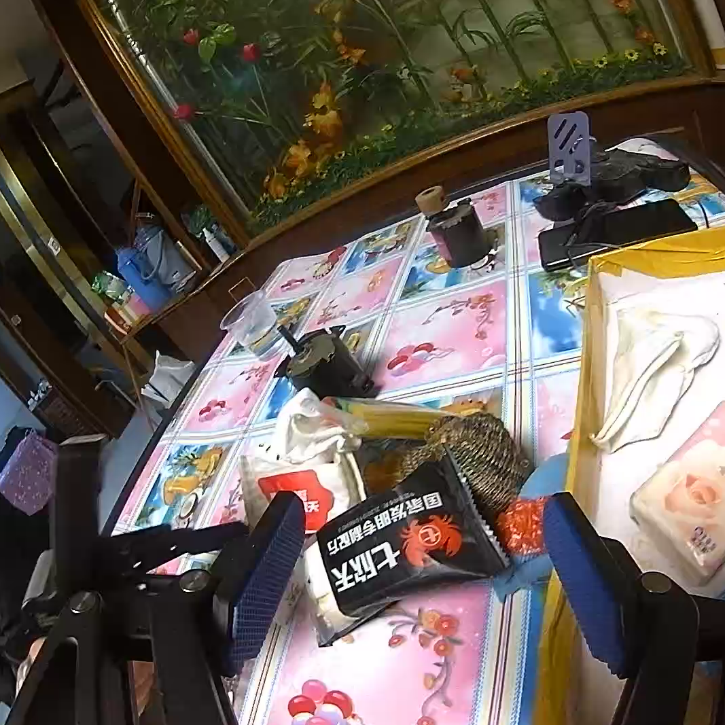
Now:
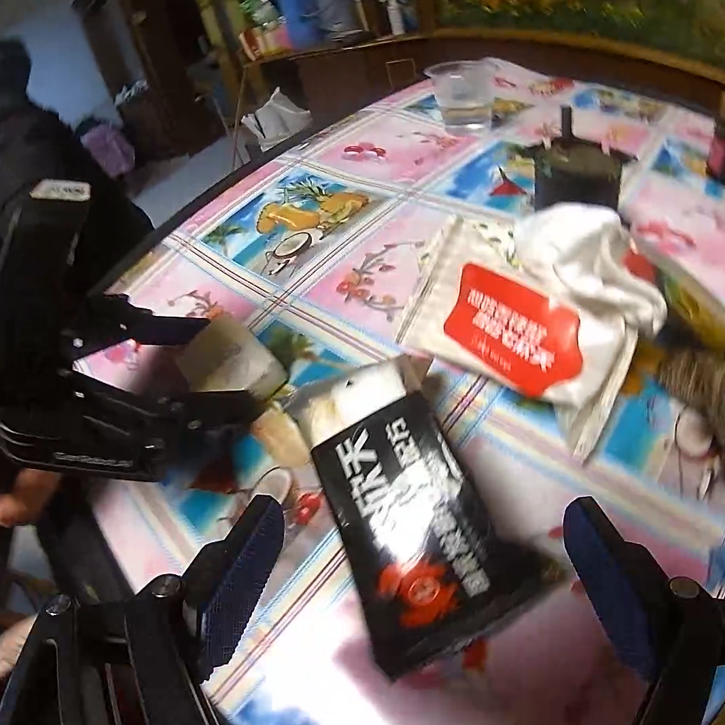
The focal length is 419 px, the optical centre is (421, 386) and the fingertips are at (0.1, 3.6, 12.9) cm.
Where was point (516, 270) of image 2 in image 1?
[282, 465]
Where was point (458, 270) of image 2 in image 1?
[257, 487]
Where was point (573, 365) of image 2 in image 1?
[328, 497]
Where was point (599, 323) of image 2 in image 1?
[330, 464]
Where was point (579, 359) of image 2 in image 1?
[328, 492]
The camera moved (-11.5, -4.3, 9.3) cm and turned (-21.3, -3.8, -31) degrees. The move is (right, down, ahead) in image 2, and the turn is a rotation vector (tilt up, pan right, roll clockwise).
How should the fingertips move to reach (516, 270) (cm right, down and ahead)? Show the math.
Match in image 1: (282, 465)
Lens distortion: too large to triangulate
Depth by eye ~ 18.9 cm
Right of the camera ~ 4.5 cm
Down from the camera ~ -5.5 cm
From the fingertips = (right, down, depth) - fingertips = (4.5, -5.5, 18.9) - (0.1, 3.6, 12.9) = (4.4, -9.1, 6.0) cm
Between the fingers? no
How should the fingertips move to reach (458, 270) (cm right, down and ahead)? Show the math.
Match in image 1: (257, 487)
Lens distortion: too large to triangulate
Depth by eye ~ 20.7 cm
Right of the camera ~ 1.9 cm
Down from the camera ~ -5.9 cm
From the fingertips = (right, down, depth) - fingertips = (1.9, -5.9, 20.7) - (0.1, 3.6, 12.9) = (1.8, -9.5, 7.8) cm
Between the fingers? no
